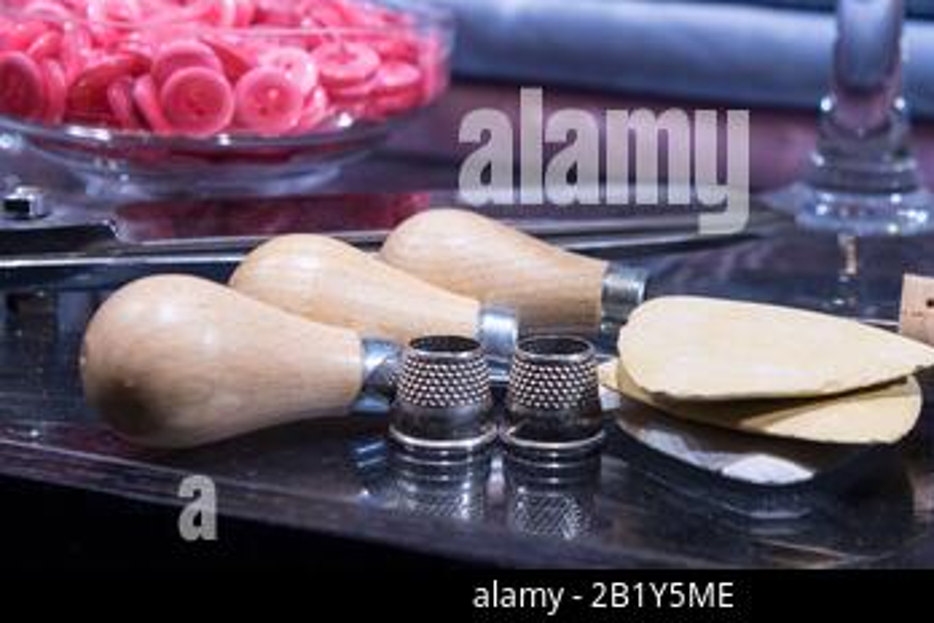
[request] How broad is the silver thimble at (444, 396) (millimeters)?
[reply] 18
[request] the wooden handle at (210, 363) how wide
[millimeters]
[reply] 30
[request] From the camera, how far is the second wooden handled awl at (581, 280) (millimeters)?
[reply] 637
[request] Looking at this photo, what's the depth of the silver thimble at (444, 396) (millimeters)?
[reply] 580
[request] how long is the wooden handle at (210, 363)
[millimeters]
[reply] 53
